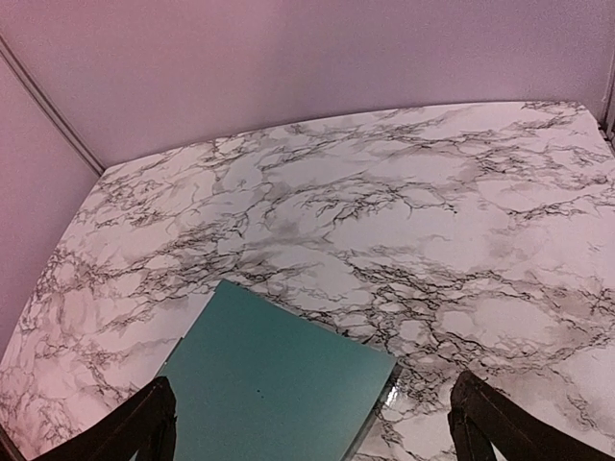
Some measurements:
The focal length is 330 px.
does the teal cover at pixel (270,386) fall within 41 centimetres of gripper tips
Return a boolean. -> True
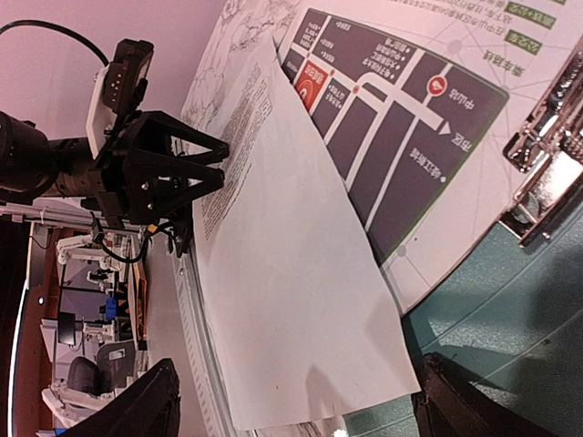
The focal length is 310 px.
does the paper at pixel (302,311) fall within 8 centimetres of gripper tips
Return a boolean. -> True
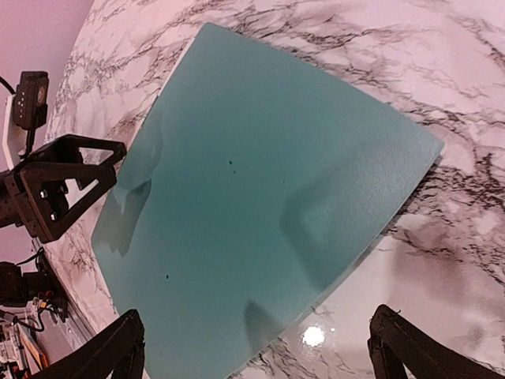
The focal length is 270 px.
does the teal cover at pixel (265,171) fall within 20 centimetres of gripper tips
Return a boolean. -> True
